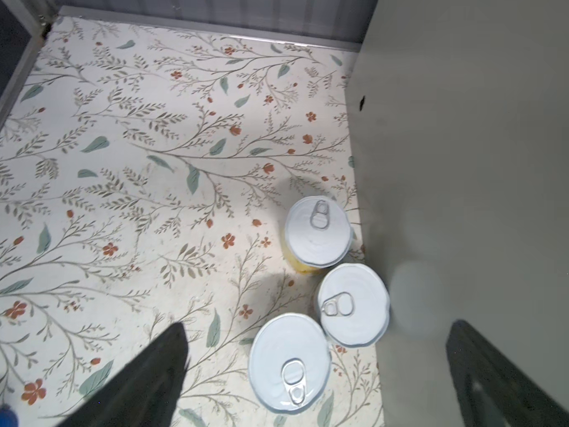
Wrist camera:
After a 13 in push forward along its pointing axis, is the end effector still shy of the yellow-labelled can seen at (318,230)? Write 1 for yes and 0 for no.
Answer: 0
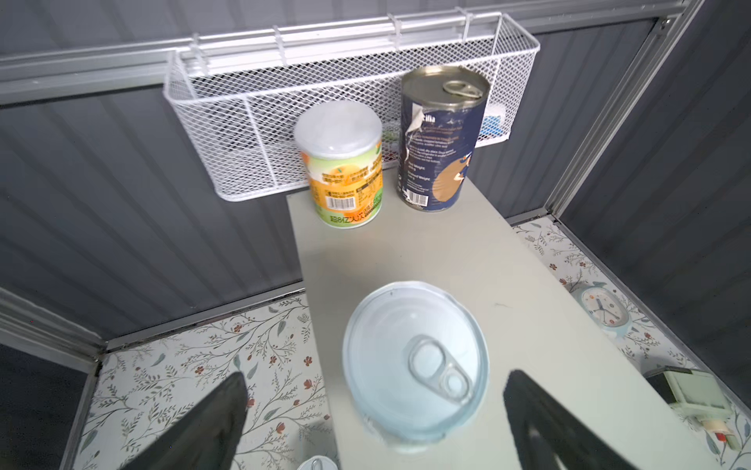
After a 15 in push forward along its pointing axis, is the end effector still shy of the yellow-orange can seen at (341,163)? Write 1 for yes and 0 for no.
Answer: 0
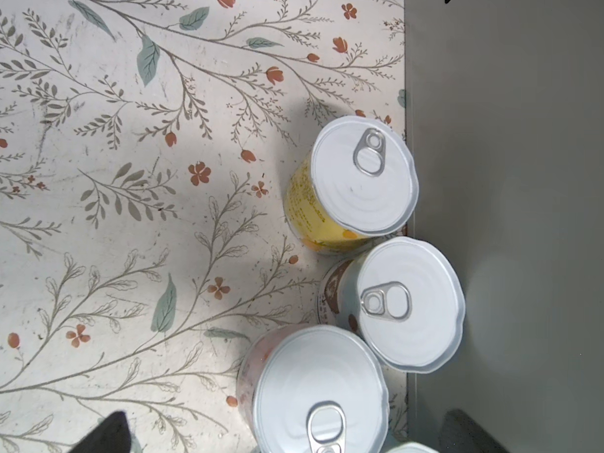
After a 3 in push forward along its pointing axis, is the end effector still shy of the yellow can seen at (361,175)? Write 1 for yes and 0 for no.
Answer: 1
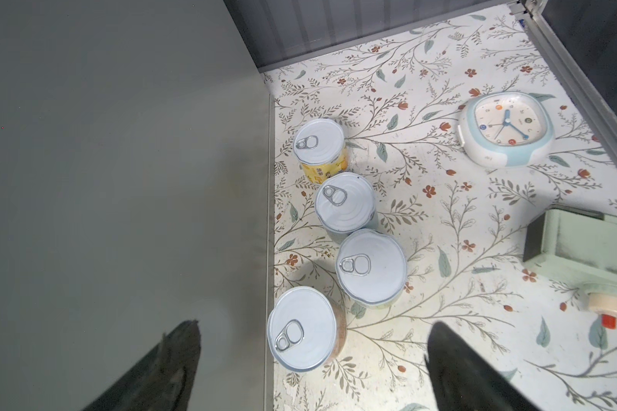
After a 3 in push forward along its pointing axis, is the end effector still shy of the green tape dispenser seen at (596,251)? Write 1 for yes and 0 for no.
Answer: 1
